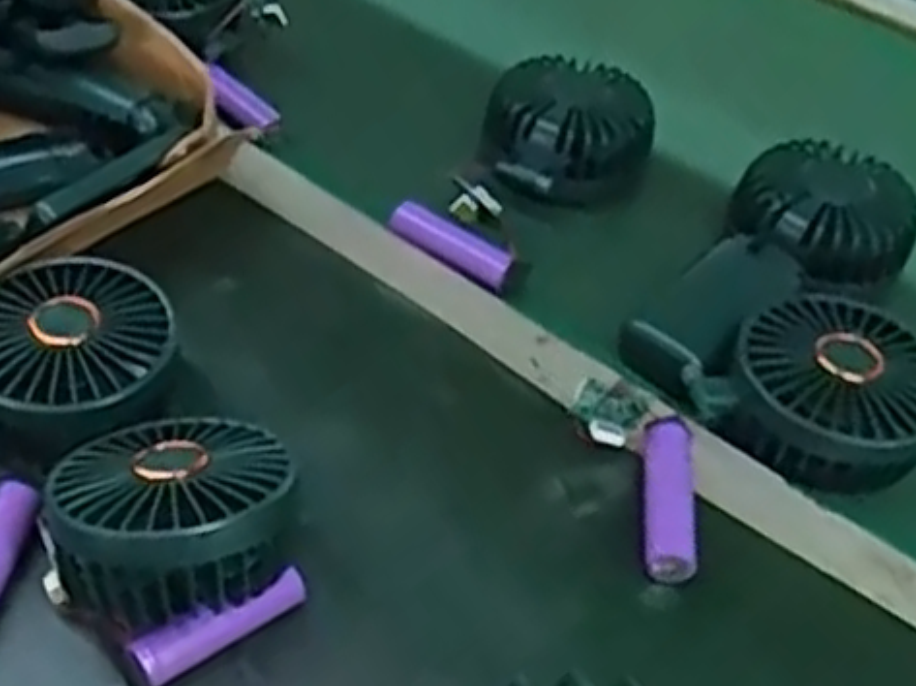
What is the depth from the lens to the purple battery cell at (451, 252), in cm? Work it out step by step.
Edges: (392, 211), (509, 276)
True size across the view ~ 6.4 cm
Size in the image = sqrt((509 - 392)**2 + (276 - 211)**2) = 134 px
Focal length ~ 1250 px
Distance = focal length * true size / size in the image = 1250 * 6.4 / 134 = 59.7 cm
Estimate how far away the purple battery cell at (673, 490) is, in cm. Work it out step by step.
Edges: (667, 416), (671, 586)
True size across the view ~ 6.7 cm
Size in the image = sqrt((671 - 667)**2 + (586 - 416)**2) = 170 px
Distance = focal length * true size / size in the image = 1250 * 6.7 / 170 = 49.3 cm
